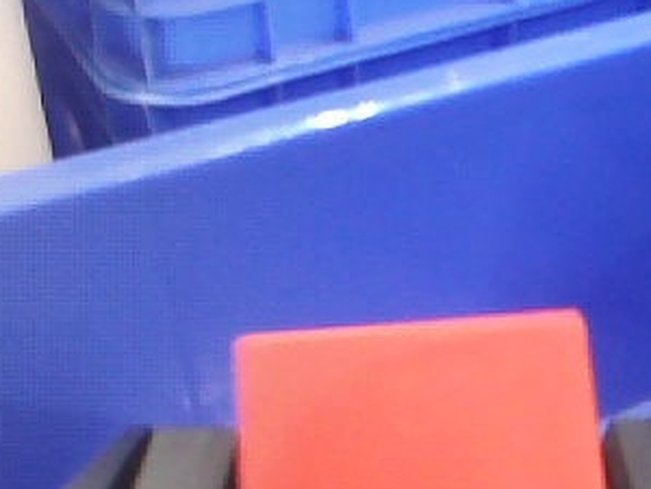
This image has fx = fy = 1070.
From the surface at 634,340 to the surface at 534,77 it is 5.3in.
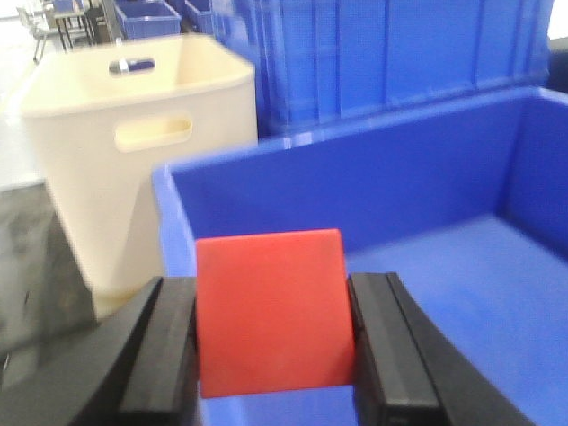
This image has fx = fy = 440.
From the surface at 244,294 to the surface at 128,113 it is 14.7in.
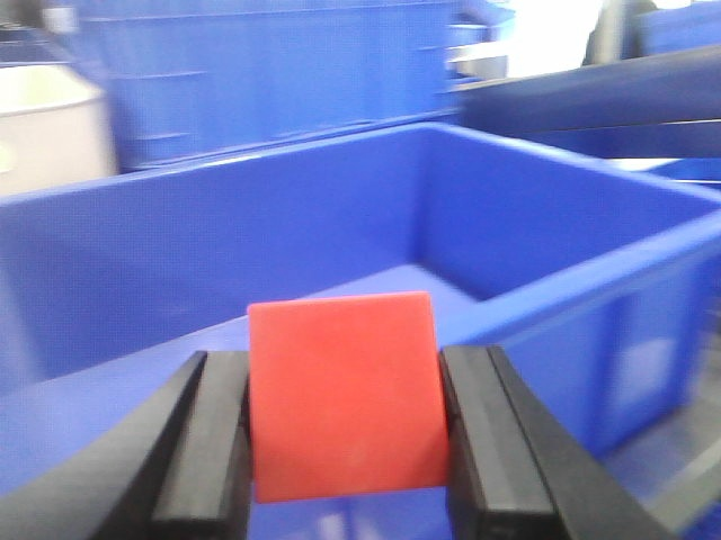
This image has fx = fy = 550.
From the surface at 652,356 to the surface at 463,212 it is 10.3in.
